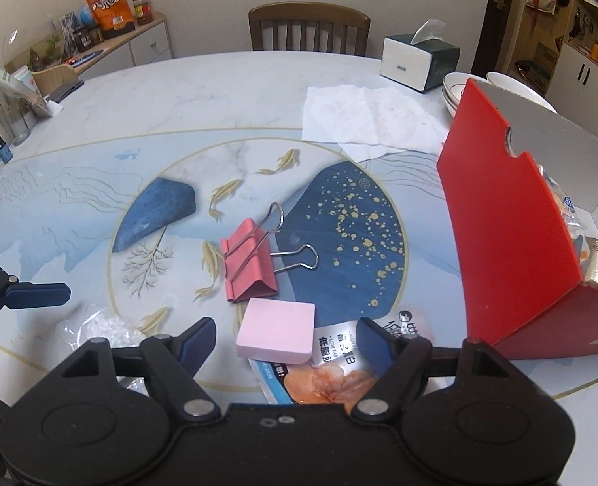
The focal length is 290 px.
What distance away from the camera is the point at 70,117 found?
0.388 m

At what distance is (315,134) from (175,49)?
3.692 feet

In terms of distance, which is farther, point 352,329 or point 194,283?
point 194,283

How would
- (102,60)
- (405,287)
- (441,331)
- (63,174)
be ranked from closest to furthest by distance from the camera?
(441,331), (405,287), (63,174), (102,60)

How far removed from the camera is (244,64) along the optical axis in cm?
44.9

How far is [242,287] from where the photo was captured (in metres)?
0.185

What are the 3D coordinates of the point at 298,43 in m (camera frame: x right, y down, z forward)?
(0.006, -0.792, 0.979)

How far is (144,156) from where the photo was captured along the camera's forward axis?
0.294 metres

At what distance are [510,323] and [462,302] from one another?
0.210 ft

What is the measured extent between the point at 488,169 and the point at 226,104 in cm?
32.1

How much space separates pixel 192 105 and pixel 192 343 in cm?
36.1

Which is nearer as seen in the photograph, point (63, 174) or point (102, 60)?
point (63, 174)

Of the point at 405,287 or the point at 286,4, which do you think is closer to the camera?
the point at 405,287

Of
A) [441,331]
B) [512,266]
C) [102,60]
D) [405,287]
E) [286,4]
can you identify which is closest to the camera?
[512,266]

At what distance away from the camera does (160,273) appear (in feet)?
0.676

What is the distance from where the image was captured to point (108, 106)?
1.278ft

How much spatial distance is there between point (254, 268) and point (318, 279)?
1.94 inches

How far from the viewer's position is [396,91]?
1.267 feet

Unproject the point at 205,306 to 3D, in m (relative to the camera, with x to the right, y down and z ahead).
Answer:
(-0.064, 0.043, 0.192)

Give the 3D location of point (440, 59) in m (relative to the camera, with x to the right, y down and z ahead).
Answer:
(0.228, -0.294, 0.365)

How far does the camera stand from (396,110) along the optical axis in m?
0.346

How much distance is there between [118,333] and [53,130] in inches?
18.78

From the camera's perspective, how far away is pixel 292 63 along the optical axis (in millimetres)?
446
